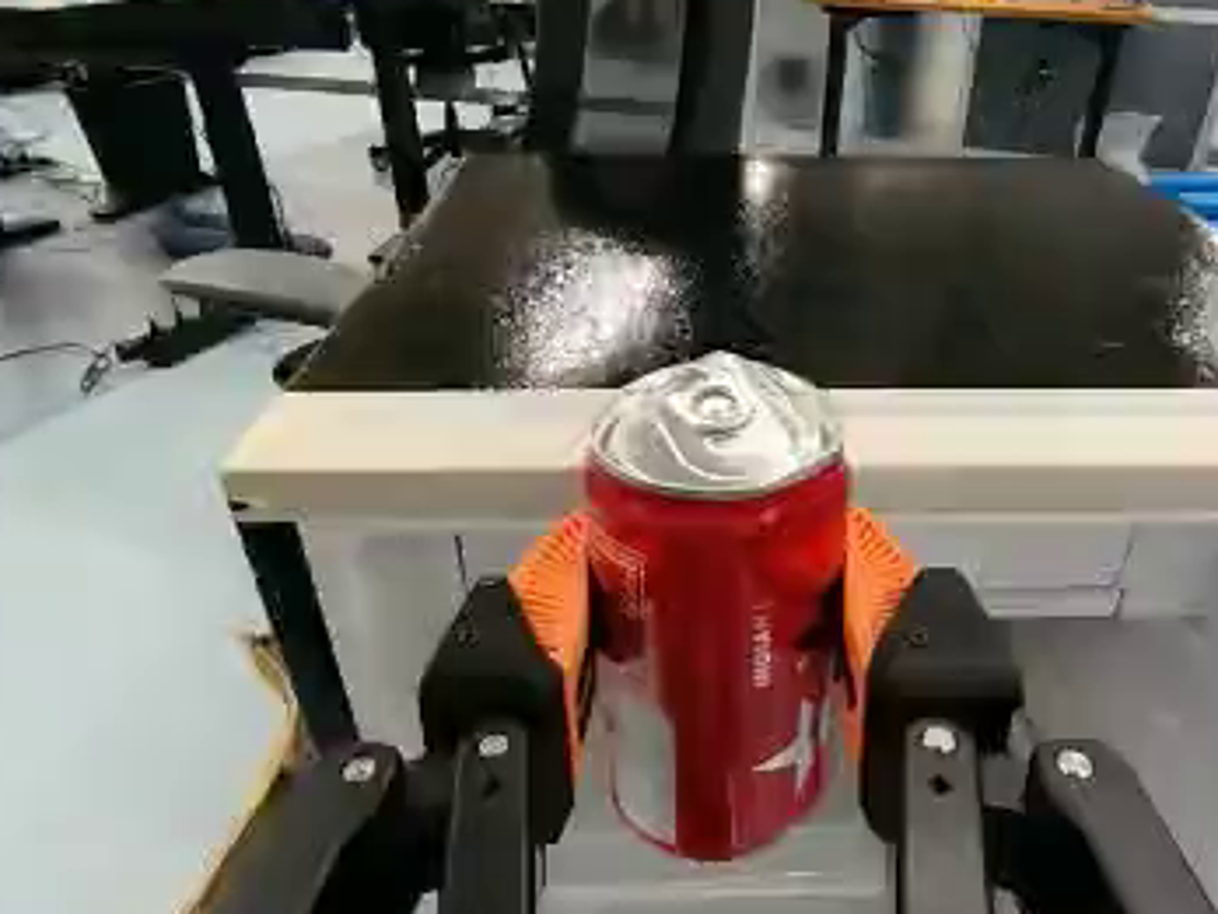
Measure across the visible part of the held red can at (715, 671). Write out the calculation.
Actual size: about 11.4 cm
Edges: (715, 355), (715, 859)
Size in the image = 859 - 355 = 504 px
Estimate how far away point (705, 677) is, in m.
0.169
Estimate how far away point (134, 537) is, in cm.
144.3
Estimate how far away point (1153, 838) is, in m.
0.114
